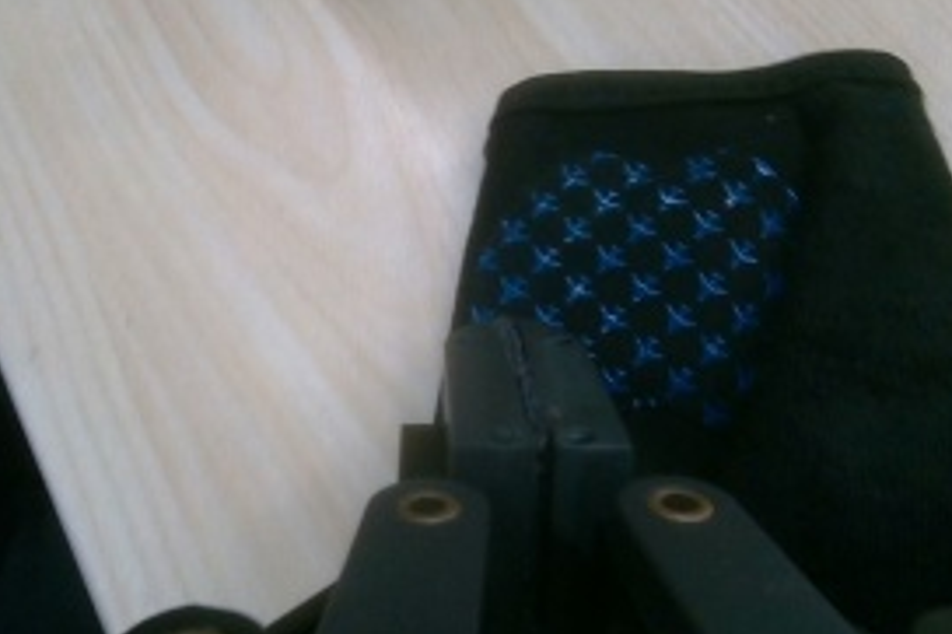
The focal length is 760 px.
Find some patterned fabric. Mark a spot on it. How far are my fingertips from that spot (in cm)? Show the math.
Where the fingertips would meet: pixel (496, 373), depth ≈ 11.2 cm
Patterned fabric: pixel (635, 250), depth ≈ 10.7 cm
Forward = object depth - fingertip depth = 10.7 - 11.2 = -0.5 cm
Right of the fingertips ≈ 1.9 cm
Down from the fingertips ≈ -1.8 cm
Total distance = sqrt(forward^2 + right^2 + down^2) = sqrt((-0.5)^2 + 1.9^2 + (-1.8)^2) = 2.7 cm
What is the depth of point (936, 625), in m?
0.059
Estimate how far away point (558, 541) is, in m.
0.079
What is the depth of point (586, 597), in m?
0.080
